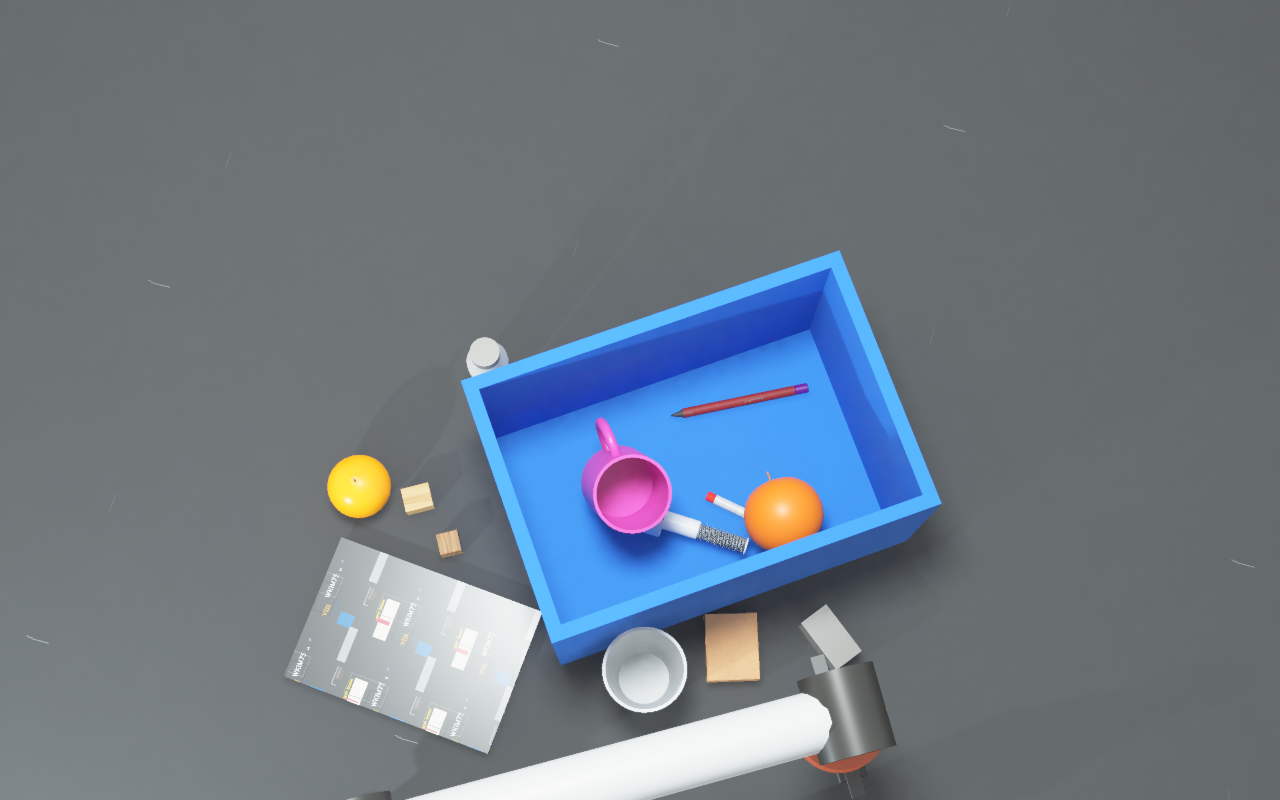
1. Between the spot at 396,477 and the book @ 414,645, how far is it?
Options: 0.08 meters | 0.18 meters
0.18 meters
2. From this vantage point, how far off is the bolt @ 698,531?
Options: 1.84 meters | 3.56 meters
1.84 meters
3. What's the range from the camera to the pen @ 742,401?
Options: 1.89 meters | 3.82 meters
1.89 meters
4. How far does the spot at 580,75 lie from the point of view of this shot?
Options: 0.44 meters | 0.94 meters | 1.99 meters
1.99 meters
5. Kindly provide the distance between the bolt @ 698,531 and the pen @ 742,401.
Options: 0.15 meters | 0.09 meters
0.15 meters
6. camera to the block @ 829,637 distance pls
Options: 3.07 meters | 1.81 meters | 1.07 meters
1.81 meters
